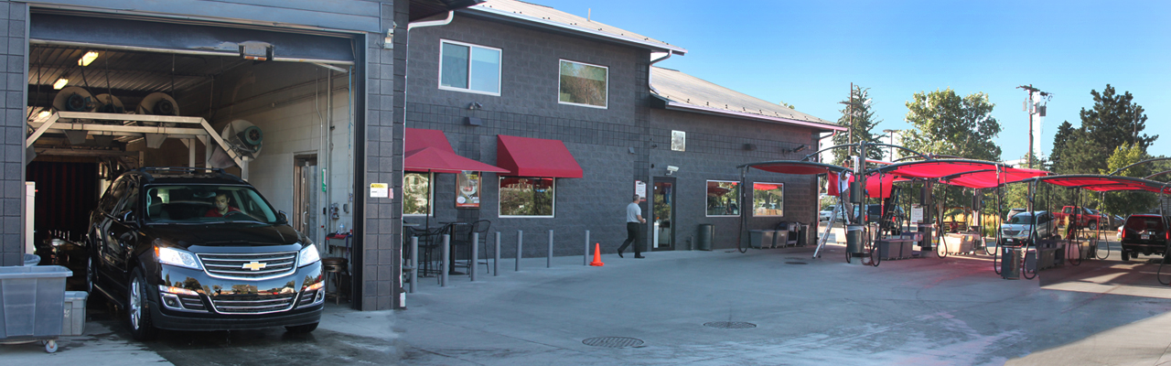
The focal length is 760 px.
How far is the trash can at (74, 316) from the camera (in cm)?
672.3
